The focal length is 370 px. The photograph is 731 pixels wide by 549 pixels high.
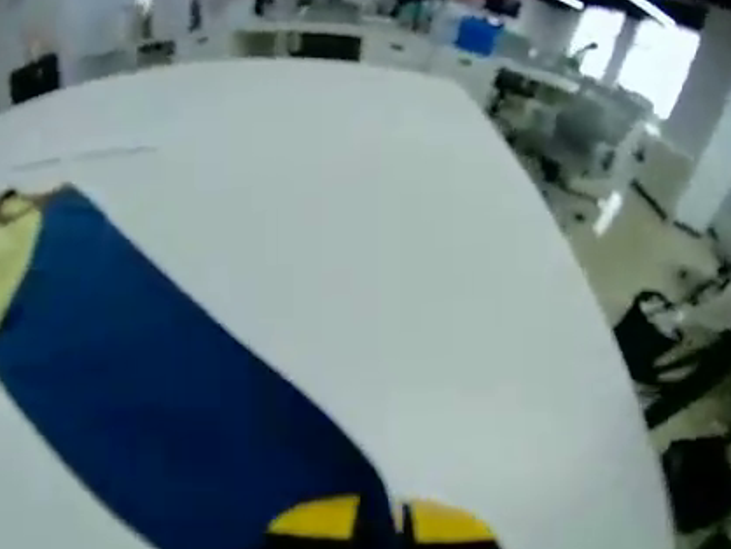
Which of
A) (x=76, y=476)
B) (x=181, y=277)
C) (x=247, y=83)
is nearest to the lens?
(x=76, y=476)

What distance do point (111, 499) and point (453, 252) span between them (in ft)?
0.890

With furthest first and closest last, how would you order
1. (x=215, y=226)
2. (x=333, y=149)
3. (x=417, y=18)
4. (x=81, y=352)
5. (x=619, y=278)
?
1. (x=417, y=18)
2. (x=619, y=278)
3. (x=333, y=149)
4. (x=215, y=226)
5. (x=81, y=352)

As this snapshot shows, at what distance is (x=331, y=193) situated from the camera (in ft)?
1.043

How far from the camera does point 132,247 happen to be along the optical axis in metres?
0.237

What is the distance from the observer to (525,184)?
403 mm

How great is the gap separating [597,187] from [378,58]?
5.744ft

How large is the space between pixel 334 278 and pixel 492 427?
0.132 metres

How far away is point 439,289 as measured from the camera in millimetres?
243

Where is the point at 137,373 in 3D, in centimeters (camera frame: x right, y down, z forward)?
(-12.2, 4.8, 16.3)

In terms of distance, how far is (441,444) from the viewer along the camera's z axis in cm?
16.1

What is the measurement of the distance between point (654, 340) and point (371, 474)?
1.386 m

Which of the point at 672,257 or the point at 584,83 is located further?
the point at 672,257

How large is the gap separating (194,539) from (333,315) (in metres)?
0.142

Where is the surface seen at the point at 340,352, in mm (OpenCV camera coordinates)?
(-14, 42, 196)

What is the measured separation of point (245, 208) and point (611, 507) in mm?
328

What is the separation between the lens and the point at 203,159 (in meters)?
0.352

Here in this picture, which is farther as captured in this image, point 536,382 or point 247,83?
point 247,83

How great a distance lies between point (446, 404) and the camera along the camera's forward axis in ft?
0.585

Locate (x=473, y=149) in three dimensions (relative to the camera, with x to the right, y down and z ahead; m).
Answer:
(0.141, -0.171, 0.460)

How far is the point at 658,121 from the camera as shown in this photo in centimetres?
251.8

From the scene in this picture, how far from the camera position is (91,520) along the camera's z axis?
10.5 cm

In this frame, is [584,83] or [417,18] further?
[417,18]
